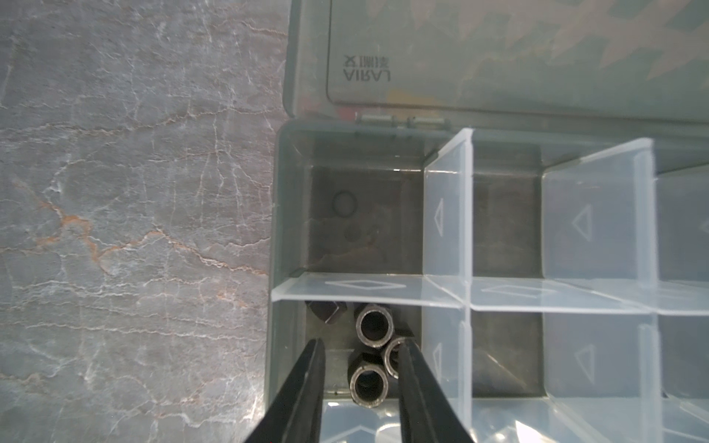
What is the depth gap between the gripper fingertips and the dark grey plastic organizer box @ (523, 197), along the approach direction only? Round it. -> 0.08 meters
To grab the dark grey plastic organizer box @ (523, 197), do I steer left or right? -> Right
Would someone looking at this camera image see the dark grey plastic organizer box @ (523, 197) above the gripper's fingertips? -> Yes
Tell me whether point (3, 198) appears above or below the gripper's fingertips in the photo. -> Above
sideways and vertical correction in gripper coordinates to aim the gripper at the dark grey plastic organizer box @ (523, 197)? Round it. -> Right 0.10 meters, then up 0.03 meters
